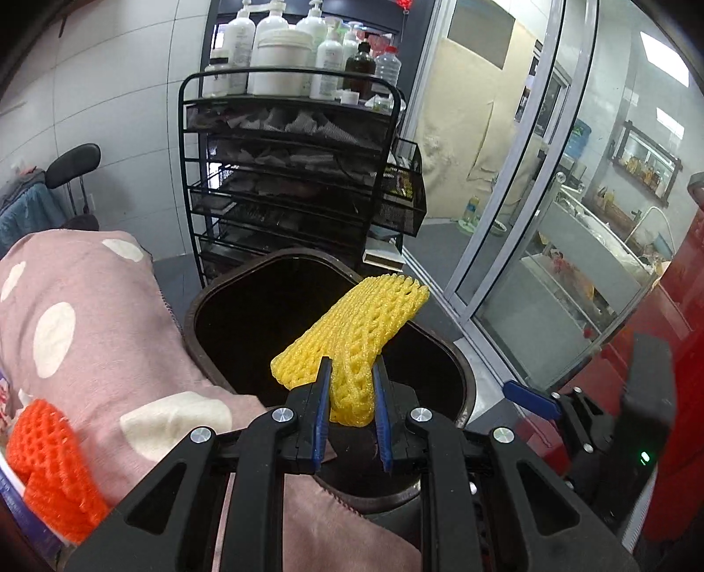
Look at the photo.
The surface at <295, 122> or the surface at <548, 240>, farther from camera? The surface at <548, 240> is deeper.
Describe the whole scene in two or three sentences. A black gripper holds a yellow foam net over a dark, open bin, with a pink fabric with white spots and an orange foam net to the left. Behind the bin is a black tiered rack with bottles on top, standing against a tiled wall. On the right, a glass sliding door opens towards another room with a counter and shelves.
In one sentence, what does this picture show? It shows a gripper holding a piece of yellow foam netting above a dark bin in a tiled room with a black storage rack and a glass door.
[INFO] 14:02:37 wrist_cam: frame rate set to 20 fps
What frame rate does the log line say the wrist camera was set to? 20 fps
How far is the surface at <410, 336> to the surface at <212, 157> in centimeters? Just about 56.6 cm.
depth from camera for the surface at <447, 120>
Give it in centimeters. Its depth is about 126.4 cm.
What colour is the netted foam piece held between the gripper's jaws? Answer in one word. Yellow
